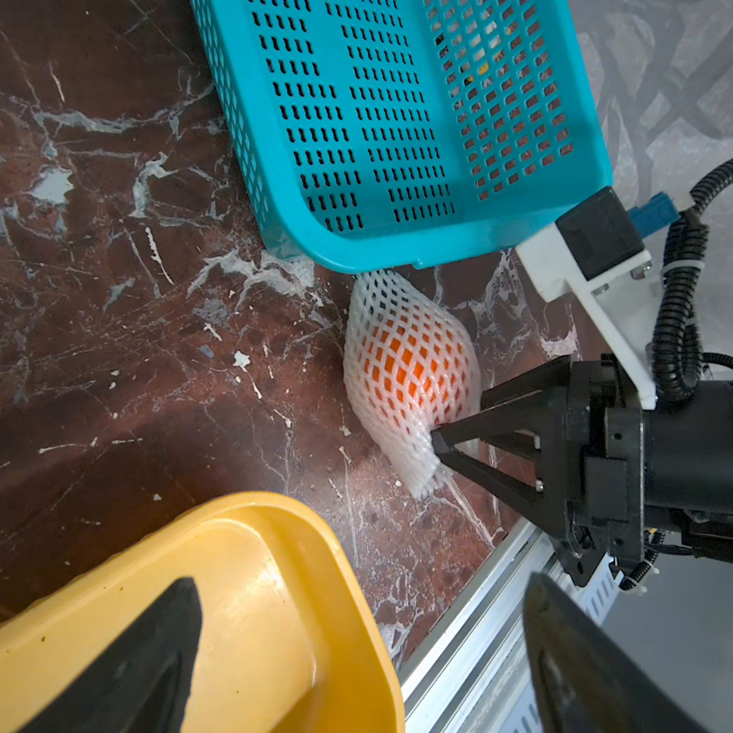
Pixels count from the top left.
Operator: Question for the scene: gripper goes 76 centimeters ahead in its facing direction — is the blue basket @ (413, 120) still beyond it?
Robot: No
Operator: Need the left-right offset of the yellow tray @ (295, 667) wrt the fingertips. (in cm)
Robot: Left by 4 centimeters
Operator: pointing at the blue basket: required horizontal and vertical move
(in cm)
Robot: Right by 4 centimeters and up by 10 centimeters
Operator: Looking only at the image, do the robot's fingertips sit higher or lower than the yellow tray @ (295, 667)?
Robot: Higher
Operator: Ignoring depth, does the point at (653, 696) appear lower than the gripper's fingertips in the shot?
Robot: Yes
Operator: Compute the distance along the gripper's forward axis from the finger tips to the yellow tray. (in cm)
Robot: 7 centimeters
